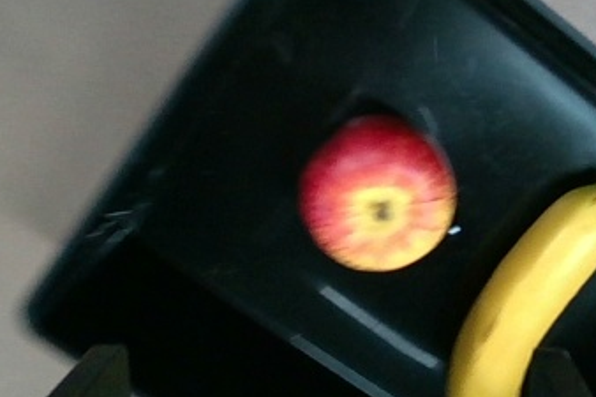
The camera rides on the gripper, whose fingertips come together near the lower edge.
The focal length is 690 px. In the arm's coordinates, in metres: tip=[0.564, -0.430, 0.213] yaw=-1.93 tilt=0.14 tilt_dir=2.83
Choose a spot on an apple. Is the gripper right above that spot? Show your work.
Apple: pixel (376, 184)
Spot straight below the gripper: (347, 192)
Error right in the image ≈ 0.013 m
Error up in the image ≈ 0.004 m
Image right, in the arm's axes = (cos(yaw), sin(yaw)) = (cos(-1.93), sin(-1.93)) = (-0.352, -0.936)
Image up, in the arm's axes = (-sin(yaw), cos(yaw)) = (0.936, -0.352)
Move = error right × image right + error up × image up = 0.013 × (-0.352, -0.936) + 0.004 × (0.936, -0.352) = (-0.001, -0.014) m
Target = tip + move = (0.564, -0.430) + (-0.001, -0.014) = (0.563, -0.444) m
Length of the move = √((-0.001)² + (-0.014)²) = 0.014 m
Lined up (within 0.02 m)? 0.014 < 0.02, so yes
